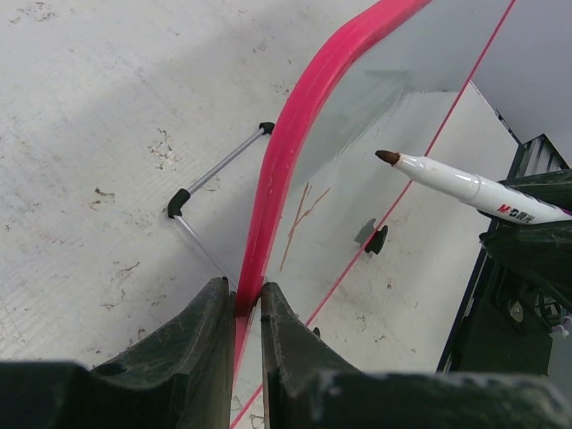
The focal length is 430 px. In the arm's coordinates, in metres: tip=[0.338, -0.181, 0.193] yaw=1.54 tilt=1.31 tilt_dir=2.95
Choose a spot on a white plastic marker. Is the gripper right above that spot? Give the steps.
White plastic marker: pixel (502, 202)
Where the gripper would land: (116, 349)
Offset right in the image ~ 0.059 m
Offset up in the image ~ 0.024 m
Image right, in the arm's axes = (cos(yaw), sin(yaw)) = (cos(1.54), sin(1.54)) = (0.031, 1.000)
Image up, in the arm's axes = (-sin(yaw), cos(yaw)) = (-1.000, 0.031)
Move = offset right * image right + offset up * image up = 0.059 * (0.031, 1.000) + 0.024 * (-1.000, 0.031) = (-0.022, 0.060) m
Goal = tip + move = (0.338, -0.181) + (-0.022, 0.060) = (0.316, -0.121) m
Length of the move = sqrt((-0.022)**2 + 0.060**2) = 0.064 m
Lined up (within 0.02 m)? 0.064 >= 0.02, so no
